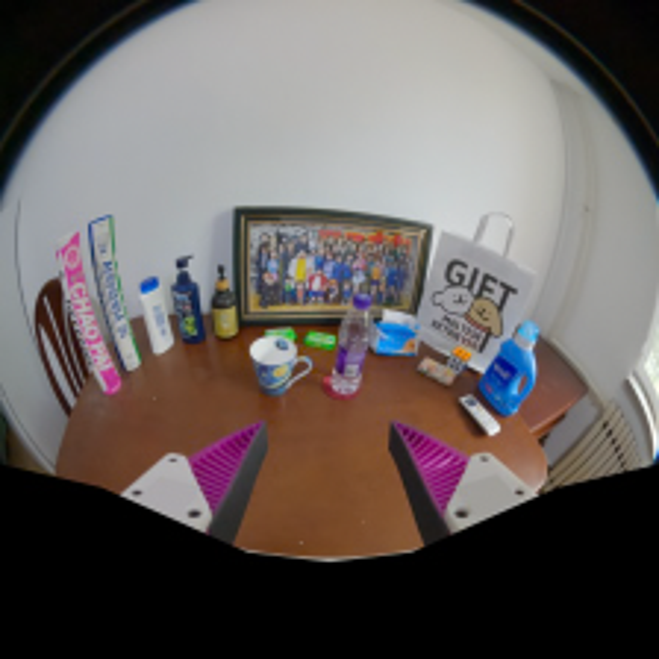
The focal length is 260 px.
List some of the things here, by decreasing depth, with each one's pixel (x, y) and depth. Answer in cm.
1. framed group photo: [292, 266]; 71.0 cm
2. small green box: [316, 339]; 69.7 cm
3. blue tissue pack: [392, 333]; 68.9 cm
4. white gift bag: [475, 295]; 61.7 cm
5. dark blue pump bottle: [183, 292]; 55.7 cm
6. white blue mug: [272, 357]; 54.8 cm
7. white remote control: [472, 404]; 54.7 cm
8. blue detergent bottle: [510, 378]; 51.1 cm
9. purple plastic bottle: [357, 325]; 47.2 cm

